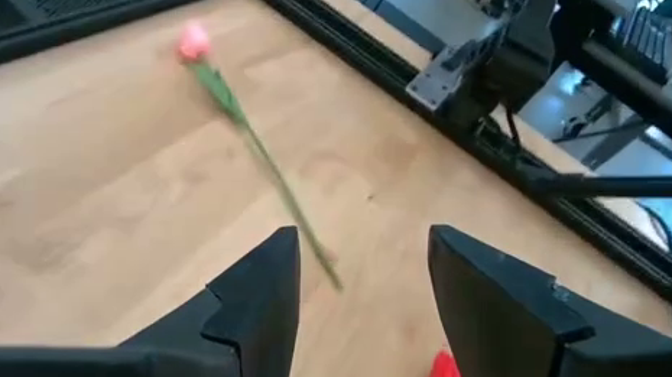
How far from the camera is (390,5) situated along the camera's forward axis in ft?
9.868

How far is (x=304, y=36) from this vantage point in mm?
651

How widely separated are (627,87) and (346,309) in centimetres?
88.6

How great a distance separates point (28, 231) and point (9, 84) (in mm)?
157

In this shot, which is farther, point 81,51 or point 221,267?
point 81,51

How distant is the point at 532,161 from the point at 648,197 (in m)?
0.141

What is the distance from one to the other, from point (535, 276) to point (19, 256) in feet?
1.159

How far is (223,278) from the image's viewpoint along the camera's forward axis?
0.077m

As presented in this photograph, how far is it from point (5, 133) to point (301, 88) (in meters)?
0.316

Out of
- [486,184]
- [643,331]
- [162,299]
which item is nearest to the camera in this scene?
[643,331]

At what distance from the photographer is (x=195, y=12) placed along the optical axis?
22.88 inches

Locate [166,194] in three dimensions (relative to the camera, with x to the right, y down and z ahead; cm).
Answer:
(-14.8, 0.5, 40.2)

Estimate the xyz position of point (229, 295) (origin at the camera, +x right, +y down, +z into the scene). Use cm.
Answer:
(-1.6, 1.6, 7.0)

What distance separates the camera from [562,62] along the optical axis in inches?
40.22

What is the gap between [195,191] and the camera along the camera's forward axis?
1.364 feet

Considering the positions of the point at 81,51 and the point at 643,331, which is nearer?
the point at 643,331

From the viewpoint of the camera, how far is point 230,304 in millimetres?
68

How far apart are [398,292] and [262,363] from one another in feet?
1.259

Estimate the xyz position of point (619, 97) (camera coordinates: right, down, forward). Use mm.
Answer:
(599, -194, 1002)

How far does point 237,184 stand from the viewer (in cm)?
44.2

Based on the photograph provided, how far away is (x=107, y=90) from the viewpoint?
0.444 meters

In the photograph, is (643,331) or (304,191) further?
(304,191)

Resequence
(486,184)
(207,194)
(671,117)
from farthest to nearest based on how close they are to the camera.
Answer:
(671,117) > (486,184) > (207,194)
